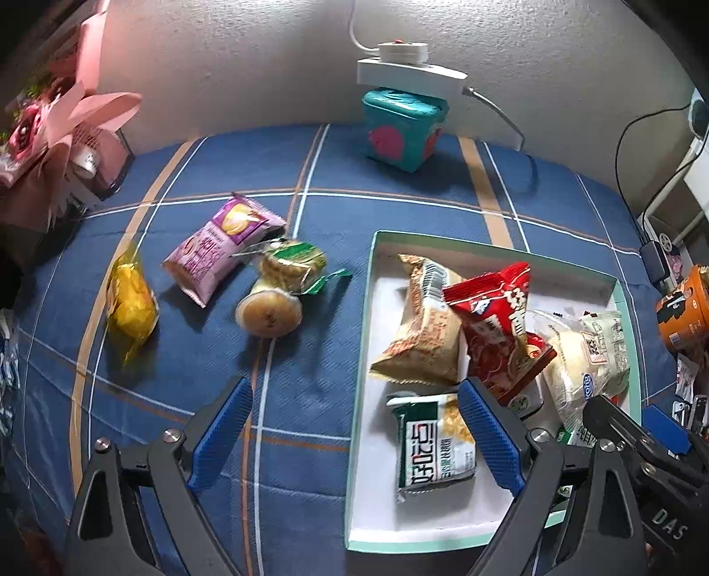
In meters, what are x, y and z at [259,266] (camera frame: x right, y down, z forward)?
(-0.070, -0.028, 0.193)

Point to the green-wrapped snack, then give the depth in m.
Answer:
[291, 265], 0.185 m

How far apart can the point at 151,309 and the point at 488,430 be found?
0.25m

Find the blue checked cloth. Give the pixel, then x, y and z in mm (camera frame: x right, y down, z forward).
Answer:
(309,398), at (-31, 68, 186)

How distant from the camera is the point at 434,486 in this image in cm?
14.0

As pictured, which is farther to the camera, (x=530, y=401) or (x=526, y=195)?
(x=526, y=195)

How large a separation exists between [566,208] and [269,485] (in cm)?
46.5

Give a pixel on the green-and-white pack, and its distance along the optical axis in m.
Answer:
(434, 448), 0.146 m

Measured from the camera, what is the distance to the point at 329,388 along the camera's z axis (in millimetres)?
189

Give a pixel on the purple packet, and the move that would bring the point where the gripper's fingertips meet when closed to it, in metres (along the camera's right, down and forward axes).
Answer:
[217, 252], offset (-0.111, -0.078, 0.071)

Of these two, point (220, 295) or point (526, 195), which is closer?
point (220, 295)

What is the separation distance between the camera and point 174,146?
330mm

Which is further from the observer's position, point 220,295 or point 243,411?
point 220,295

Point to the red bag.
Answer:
(496, 320)

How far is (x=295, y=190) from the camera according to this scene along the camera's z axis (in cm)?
26.8

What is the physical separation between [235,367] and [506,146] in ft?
1.53

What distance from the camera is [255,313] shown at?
0.604ft

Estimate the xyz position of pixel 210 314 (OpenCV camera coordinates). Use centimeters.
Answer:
(-12.3, 0.9, 21.1)

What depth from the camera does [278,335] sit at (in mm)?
203

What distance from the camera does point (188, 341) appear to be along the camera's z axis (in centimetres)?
20.0

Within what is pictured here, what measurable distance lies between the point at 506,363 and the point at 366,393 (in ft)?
0.32

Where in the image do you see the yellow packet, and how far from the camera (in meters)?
[130,305], 0.168 meters

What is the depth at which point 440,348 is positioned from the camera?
157mm
